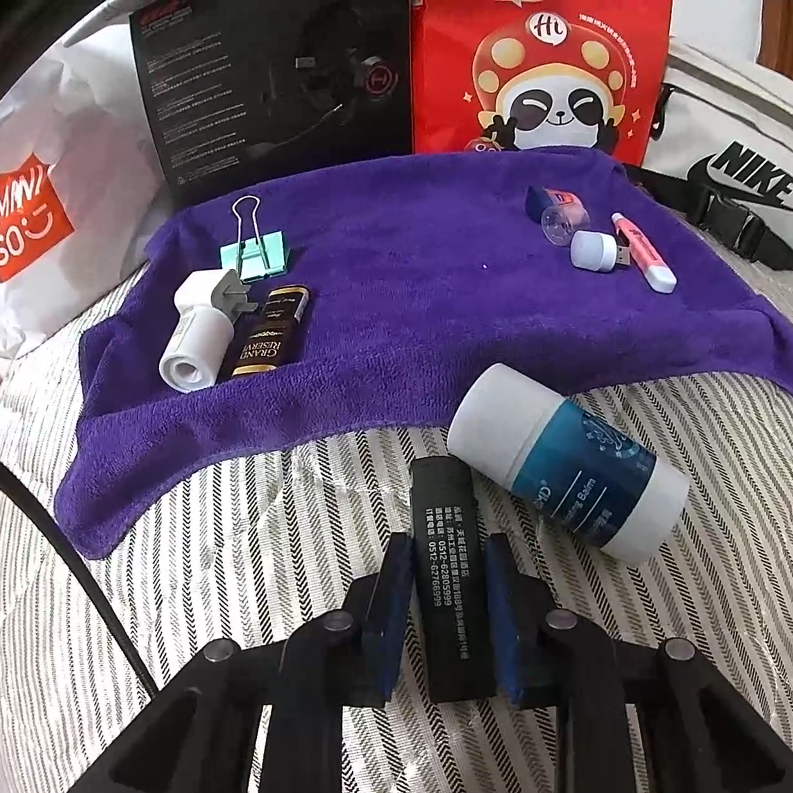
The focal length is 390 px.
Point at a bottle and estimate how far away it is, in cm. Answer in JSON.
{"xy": [583, 473], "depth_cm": 10.6}
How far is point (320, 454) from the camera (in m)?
0.14
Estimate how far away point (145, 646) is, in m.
0.10
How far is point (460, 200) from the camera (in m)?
0.24
